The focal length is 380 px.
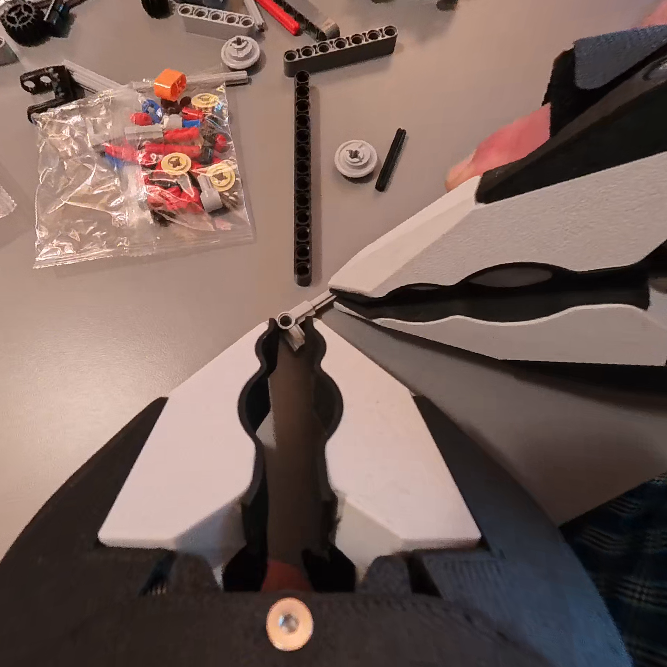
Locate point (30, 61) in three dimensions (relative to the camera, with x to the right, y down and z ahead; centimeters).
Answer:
(-15.6, -13.8, 18.8)

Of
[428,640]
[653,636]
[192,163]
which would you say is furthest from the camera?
[192,163]

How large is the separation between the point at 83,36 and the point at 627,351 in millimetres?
277

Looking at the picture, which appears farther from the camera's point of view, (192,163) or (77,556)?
(192,163)

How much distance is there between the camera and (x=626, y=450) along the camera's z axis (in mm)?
150

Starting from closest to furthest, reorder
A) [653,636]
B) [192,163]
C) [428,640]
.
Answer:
[428,640] < [653,636] < [192,163]

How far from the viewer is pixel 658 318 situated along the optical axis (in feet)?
0.358

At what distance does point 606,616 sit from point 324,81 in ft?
0.710

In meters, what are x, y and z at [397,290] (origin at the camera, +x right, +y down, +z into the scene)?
(0.019, -0.013, 0.128)

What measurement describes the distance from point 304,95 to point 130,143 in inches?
3.20

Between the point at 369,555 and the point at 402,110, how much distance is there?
7.51 inches

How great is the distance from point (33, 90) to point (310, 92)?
0.136 meters

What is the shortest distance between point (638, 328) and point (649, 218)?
3.3cm

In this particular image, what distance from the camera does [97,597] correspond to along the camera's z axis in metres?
0.049

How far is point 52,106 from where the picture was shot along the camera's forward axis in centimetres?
17.3

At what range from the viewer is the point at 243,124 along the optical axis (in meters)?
0.184

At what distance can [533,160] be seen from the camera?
92 millimetres

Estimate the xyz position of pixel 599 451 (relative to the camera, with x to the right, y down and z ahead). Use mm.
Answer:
(97, 45, 149)

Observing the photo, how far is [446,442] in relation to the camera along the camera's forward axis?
0.273ft

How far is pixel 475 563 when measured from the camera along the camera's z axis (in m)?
0.060

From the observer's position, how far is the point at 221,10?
19.3cm

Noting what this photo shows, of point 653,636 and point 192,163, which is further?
point 192,163
